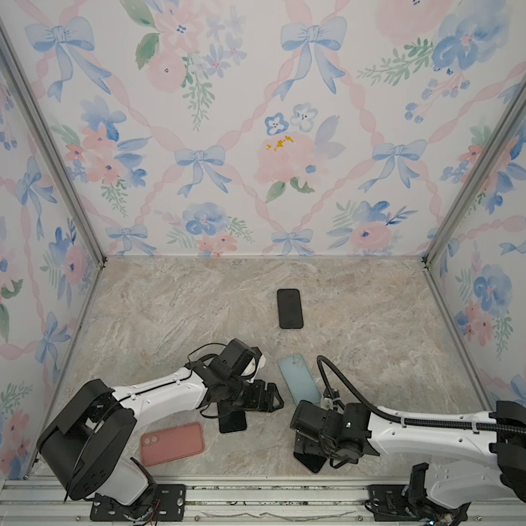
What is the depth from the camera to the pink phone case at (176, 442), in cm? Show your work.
Edge pixels: (149, 449), (203, 435)
Actual size ≈ 13.4 cm
Apparent size = sqrt((203 - 149)^2 + (449 - 435)^2) = 56 px
Focal length ≈ 340 px
Depth = focal length * actual size / apparent size = 340 * 13.4 / 56 = 81.4 cm
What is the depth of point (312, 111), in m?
0.890
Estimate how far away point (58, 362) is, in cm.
101.0
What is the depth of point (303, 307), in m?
1.101
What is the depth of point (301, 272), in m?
1.203
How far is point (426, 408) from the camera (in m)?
0.895
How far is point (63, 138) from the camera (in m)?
0.928
